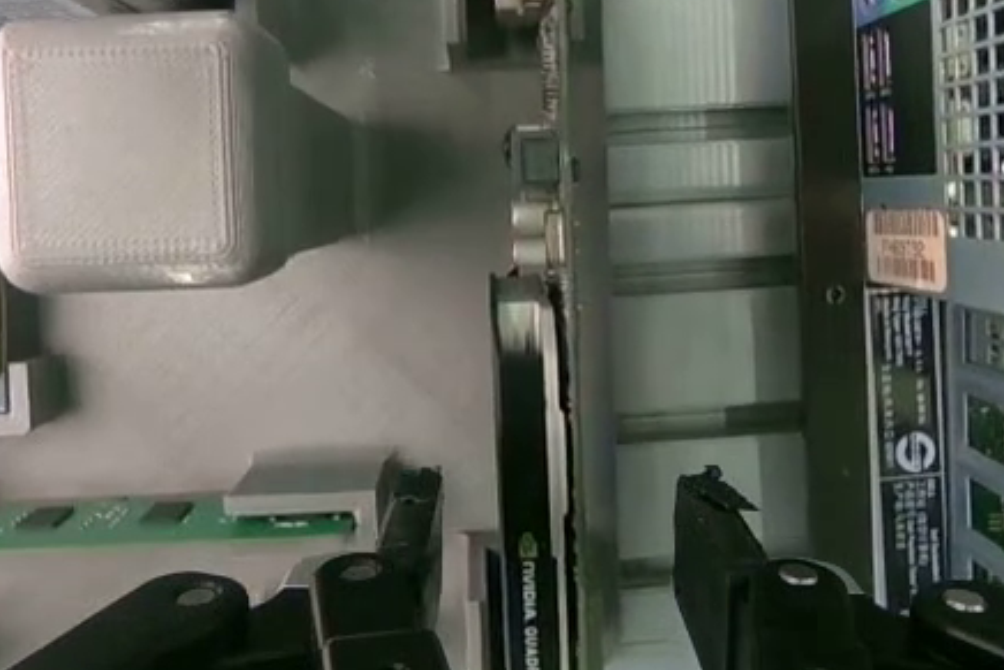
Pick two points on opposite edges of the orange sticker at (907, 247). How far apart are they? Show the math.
Physical span ≈ 1.8 cm
Endpoints: (907, 208), (907, 288)
Span in the image = 288 − 208 = 80 px
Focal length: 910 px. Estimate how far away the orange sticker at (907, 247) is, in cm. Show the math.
Depth = focal length × physical span / span in the image = 910 × 1.8 / 80 = 20.5 cm
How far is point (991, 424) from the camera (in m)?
0.213
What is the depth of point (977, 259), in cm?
17.4
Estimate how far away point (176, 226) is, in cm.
9.2
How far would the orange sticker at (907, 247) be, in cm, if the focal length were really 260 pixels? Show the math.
Depth = focal length × physical span / span in the image = 260 × 1.8 / 80 = 5.8 cm
